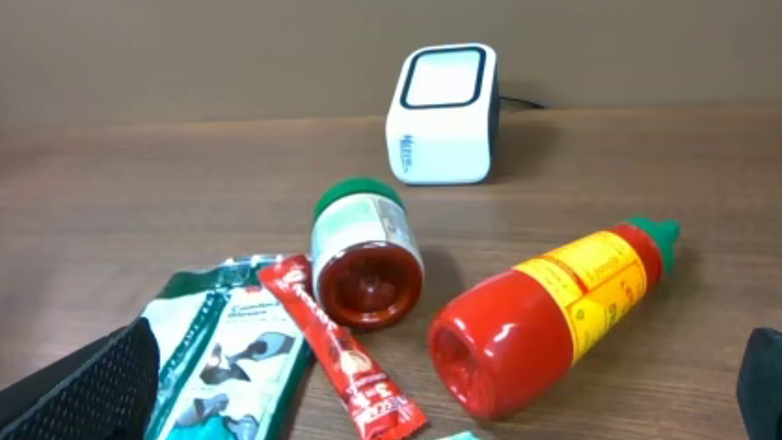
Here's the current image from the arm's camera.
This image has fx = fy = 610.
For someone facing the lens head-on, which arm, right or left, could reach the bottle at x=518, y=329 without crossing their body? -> left
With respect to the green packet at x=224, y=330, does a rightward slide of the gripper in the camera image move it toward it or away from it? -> away from it
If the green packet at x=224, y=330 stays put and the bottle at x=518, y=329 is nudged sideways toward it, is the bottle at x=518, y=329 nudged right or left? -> left
